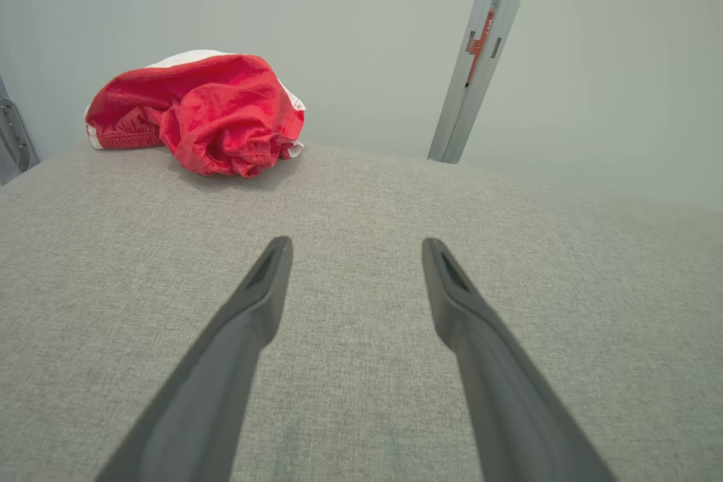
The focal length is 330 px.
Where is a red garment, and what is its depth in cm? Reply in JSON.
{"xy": [205, 102], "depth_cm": 31.3}
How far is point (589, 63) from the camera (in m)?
0.611
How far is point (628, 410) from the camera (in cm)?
18.7
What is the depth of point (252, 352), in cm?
7.5
